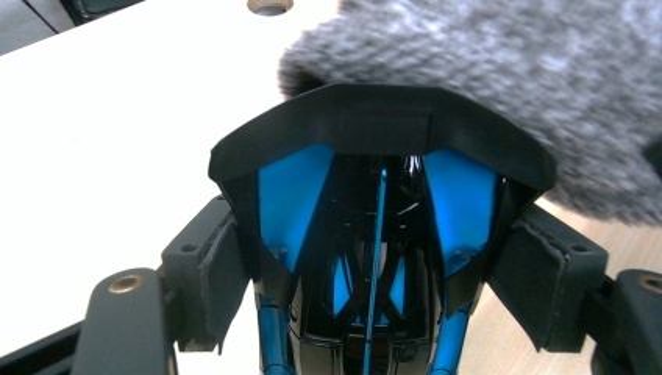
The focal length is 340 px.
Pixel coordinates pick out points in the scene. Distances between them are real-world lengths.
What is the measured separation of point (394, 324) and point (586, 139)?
0.061 meters

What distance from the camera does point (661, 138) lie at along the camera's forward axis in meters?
0.073

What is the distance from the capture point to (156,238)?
21.4 centimetres

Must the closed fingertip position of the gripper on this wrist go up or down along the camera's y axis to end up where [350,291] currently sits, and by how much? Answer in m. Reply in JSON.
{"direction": "down", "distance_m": 0.019}

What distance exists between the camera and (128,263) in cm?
20.5

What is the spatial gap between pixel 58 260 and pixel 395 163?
0.739 feet

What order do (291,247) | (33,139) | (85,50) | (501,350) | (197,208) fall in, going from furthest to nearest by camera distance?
(85,50) > (33,139) > (197,208) > (501,350) > (291,247)

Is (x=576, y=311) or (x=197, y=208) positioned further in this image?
(x=197, y=208)

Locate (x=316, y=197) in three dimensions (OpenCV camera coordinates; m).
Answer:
(-0.003, 0.002, 0.078)

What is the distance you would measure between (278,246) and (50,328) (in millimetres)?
188

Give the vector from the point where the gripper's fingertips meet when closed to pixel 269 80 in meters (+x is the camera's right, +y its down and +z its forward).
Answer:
(-0.063, -0.099, 0.179)

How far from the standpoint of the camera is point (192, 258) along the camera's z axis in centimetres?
6.5

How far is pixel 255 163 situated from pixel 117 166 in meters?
0.218

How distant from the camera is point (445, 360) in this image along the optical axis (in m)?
0.084

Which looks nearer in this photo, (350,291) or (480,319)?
(350,291)

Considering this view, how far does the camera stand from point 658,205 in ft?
0.249

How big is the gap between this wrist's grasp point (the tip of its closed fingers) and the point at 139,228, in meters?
0.170

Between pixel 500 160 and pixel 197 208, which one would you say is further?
pixel 197 208

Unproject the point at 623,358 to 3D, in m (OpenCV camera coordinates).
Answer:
(0.045, 0.026, 0.051)

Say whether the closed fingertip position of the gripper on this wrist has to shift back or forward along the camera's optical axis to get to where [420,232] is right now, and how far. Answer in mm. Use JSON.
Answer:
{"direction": "back", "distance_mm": 31}

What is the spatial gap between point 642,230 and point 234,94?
31.9cm

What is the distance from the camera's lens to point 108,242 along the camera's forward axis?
21.1 cm

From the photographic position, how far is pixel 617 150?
74 mm

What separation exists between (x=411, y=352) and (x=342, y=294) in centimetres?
2.4

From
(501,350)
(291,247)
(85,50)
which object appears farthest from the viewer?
(85,50)

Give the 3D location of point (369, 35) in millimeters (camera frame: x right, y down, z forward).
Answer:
(9, -34, 76)

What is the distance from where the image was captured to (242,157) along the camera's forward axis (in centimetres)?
6.9
